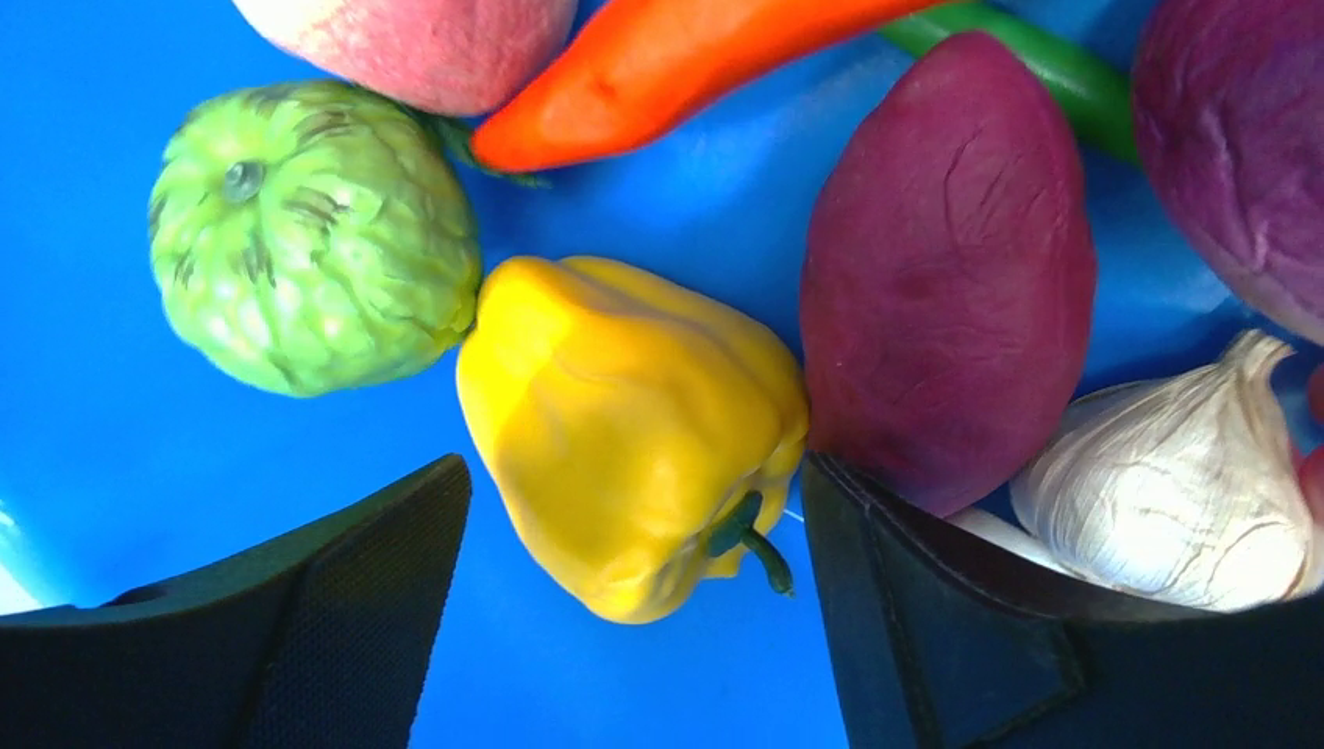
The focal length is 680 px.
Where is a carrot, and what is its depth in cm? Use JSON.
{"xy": [654, 70], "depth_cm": 11.6}
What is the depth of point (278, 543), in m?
0.094
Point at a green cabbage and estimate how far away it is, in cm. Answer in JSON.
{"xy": [313, 233], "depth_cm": 12.2}
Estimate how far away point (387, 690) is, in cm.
10.5
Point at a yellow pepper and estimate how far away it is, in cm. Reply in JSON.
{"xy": [617, 389], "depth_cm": 12.6}
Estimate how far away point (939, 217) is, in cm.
10.2
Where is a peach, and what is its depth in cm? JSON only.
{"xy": [422, 39], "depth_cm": 12.5}
